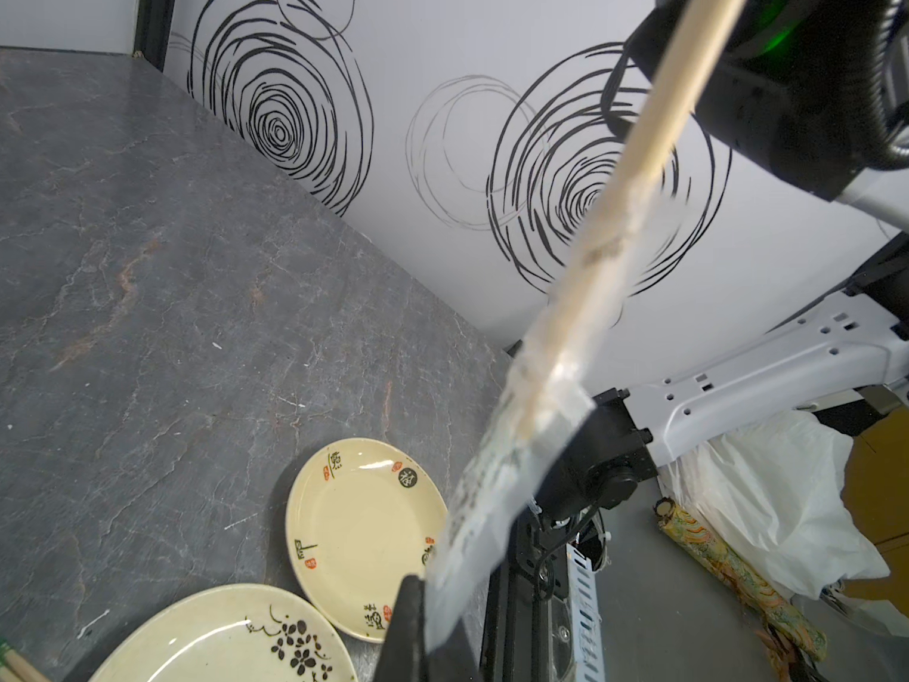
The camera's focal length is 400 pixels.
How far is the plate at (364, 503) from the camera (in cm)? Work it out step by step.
Real size ≈ 14.3 cm
Edge pixels: (312, 603), (403, 453)
Size in the image = √((403 - 312)² + (603 - 453)²) = 175 px
Depth = focal length · real size / size in the image = 400 · 14.3 / 175 = 32.7 cm
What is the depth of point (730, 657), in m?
0.505
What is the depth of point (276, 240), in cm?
49.7
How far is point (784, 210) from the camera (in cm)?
53.1
